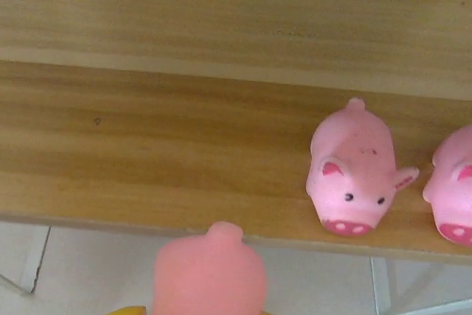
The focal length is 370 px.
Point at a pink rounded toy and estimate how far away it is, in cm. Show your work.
Position in the image: (456, 190)
Edges: (455, 132), (455, 242)
Apparent span = 242 - 132 = 110 px
True span ≈ 4.3 cm
Distance from the camera = focal length × true span / apparent span = 370 × 4.3 / 110 = 14.5 cm
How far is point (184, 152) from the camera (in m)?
0.159
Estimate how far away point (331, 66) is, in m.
0.182
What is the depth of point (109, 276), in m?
0.296
